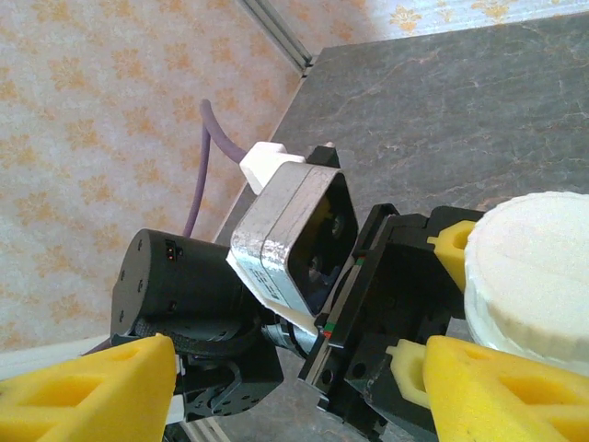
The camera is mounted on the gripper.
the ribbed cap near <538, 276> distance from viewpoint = 91 millimetres.
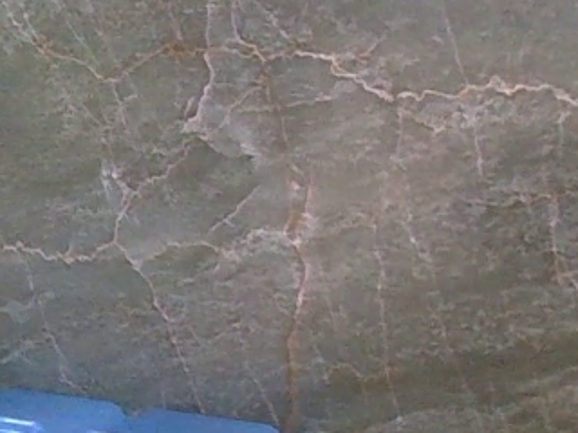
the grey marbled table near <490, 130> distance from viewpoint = 101 millimetres.
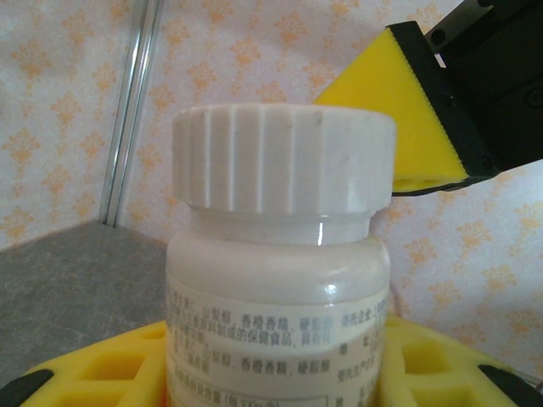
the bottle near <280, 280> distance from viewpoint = 48 millimetres.
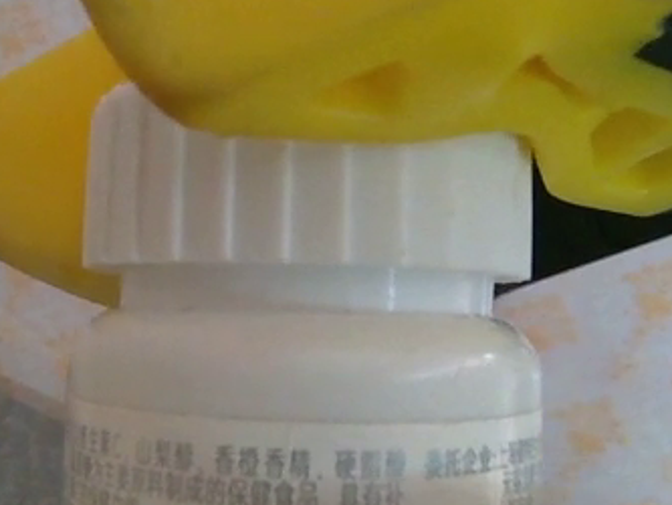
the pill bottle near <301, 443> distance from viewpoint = 57 millimetres.
